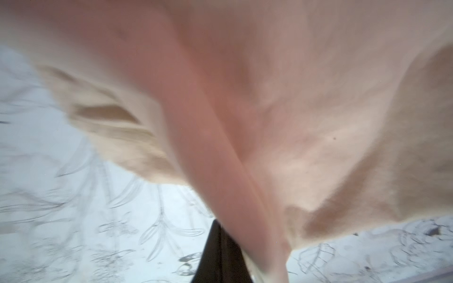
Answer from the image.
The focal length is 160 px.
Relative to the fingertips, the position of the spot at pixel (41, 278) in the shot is lower.
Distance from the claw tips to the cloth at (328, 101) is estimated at 0.095 m.
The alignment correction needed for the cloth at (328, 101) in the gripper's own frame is 0.062 m right and 0.064 m up.
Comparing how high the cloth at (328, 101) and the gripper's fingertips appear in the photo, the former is higher.
